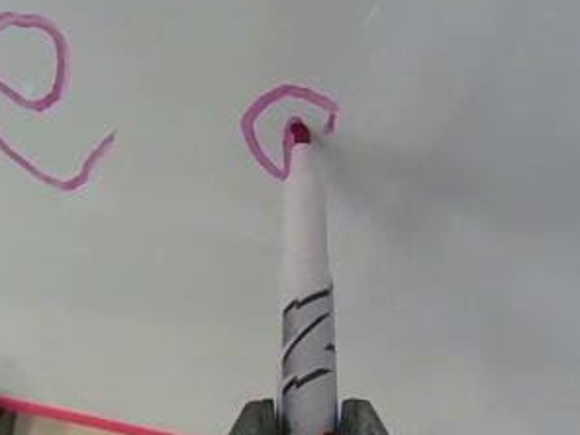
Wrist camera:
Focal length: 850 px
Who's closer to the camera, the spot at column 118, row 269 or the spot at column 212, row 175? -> the spot at column 212, row 175
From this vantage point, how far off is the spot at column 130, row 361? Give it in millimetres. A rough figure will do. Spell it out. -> two hundred fifty-seven millimetres
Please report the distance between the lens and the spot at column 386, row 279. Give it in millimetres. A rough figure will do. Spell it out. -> two hundred four millimetres
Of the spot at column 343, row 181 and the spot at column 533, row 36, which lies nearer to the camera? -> the spot at column 533, row 36
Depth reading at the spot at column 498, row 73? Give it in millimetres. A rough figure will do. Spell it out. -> one hundred fifty-four millimetres
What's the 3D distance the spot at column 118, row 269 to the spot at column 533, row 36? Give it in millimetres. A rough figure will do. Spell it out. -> one hundred twenty-four millimetres
